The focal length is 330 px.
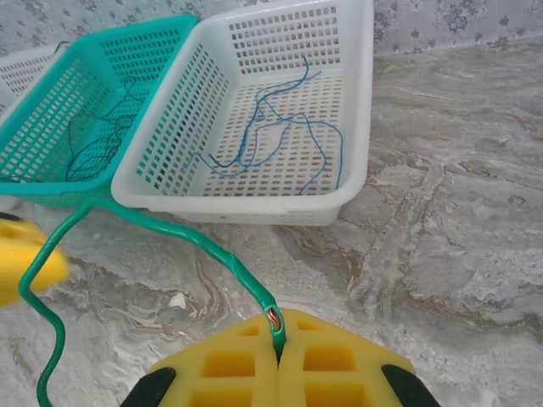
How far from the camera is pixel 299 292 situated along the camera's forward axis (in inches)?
13.44

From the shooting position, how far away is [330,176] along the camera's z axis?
407 millimetres

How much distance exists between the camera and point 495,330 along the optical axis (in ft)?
0.912

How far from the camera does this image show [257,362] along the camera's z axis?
6.6cm

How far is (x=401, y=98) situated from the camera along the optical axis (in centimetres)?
45.2

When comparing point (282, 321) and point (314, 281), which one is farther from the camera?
point (314, 281)

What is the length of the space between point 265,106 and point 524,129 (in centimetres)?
33.3

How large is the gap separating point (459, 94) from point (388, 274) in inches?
10.62

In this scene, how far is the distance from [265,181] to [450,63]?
1.033 feet

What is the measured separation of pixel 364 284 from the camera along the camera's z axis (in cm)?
32.8

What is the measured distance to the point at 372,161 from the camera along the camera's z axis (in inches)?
16.06

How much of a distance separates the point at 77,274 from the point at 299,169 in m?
0.322

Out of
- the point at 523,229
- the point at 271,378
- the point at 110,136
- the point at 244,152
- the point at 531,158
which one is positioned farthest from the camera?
the point at 110,136

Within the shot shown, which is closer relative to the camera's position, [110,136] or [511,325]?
[511,325]

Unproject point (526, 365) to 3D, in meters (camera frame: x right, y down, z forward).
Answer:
(0.201, 0.128, 0.260)

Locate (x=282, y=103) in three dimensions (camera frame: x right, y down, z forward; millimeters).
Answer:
(14, -153, 501)

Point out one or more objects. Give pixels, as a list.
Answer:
- thin green cable (174, 231)

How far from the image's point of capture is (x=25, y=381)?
36.8 cm
